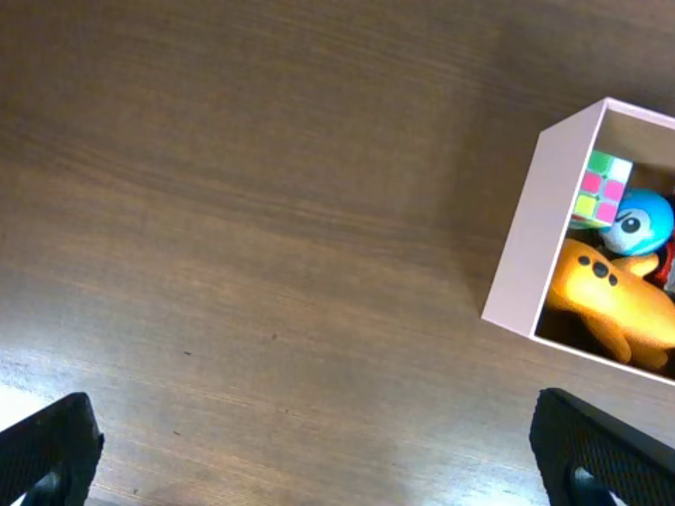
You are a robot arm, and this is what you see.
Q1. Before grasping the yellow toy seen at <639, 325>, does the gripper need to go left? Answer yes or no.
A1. no

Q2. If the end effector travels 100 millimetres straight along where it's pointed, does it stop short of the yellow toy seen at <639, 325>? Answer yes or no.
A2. yes

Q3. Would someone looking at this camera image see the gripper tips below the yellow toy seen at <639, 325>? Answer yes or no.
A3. yes

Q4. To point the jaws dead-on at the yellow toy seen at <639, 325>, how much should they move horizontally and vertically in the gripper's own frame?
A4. 257 millimetres to the right, then 141 millimetres down

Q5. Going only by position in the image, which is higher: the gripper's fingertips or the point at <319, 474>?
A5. the gripper's fingertips

